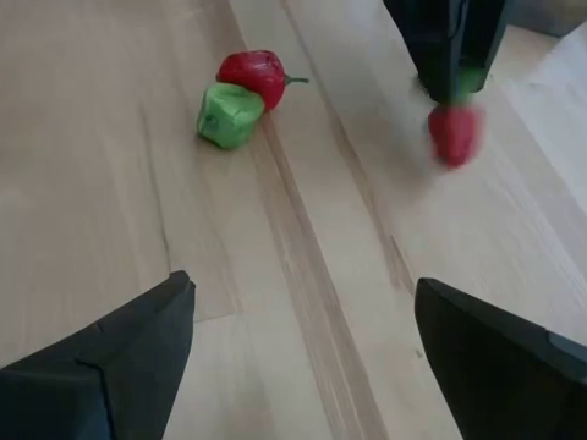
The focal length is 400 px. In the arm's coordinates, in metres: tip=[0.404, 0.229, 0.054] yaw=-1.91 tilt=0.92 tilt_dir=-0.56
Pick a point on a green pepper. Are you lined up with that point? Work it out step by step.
Green pepper: at (231, 105)
Going straight down, the gripper lands at: (257, 343)
Error right in the picture: about -0.021 m
Error up in the picture: about 0.105 m
Picture right, in the arm's axes = (cos(yaw), sin(yaw)) = (cos(-1.91), sin(-1.91)) = (-0.333, -0.943)
Picture up, in the arm's axes = (-sin(yaw), cos(yaw)) = (0.943, -0.333)
Move = error right * picture right + error up * picture up = -0.021 * (-0.333, -0.943) + 0.105 * (0.943, -0.333) = (0.106, -0.015) m
Goal = tip + move = (0.404, 0.229) + (0.106, -0.015) = (0.510, 0.214) m
Distance to move = sqrt(0.106^2 + (-0.015)^2) = 0.107 m
Lined up (within 0.02 m)? 0.107 >= 0.02, so no
